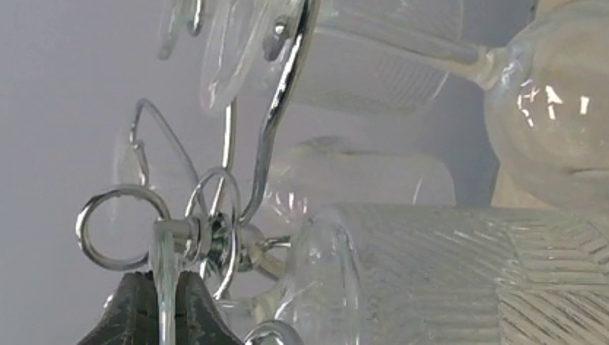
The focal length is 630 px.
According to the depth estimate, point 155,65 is 512 millimeters from the camera.
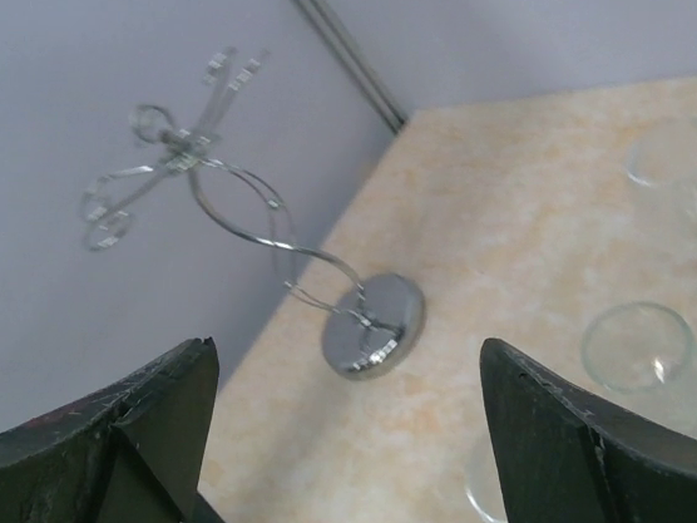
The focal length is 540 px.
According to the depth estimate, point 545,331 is 526 millimeters from the camera.
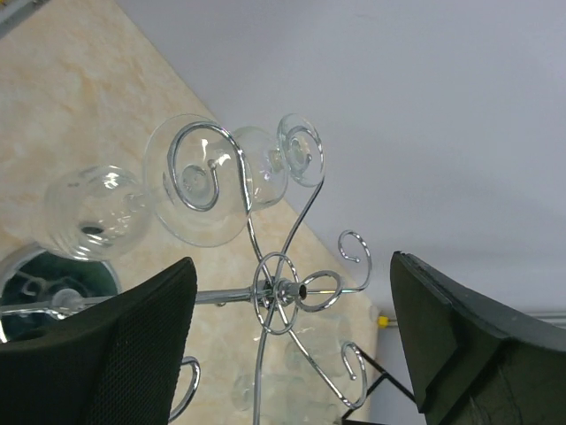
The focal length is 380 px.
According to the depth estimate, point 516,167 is 652 millimeters from the camera.
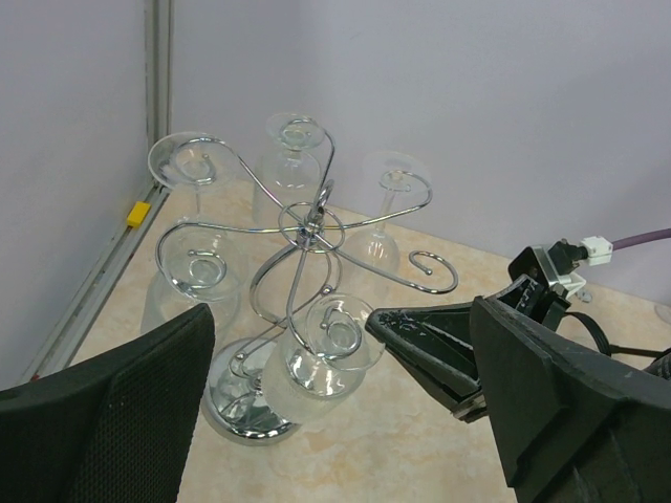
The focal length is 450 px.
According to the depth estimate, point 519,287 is 317 millimeters from the camera.
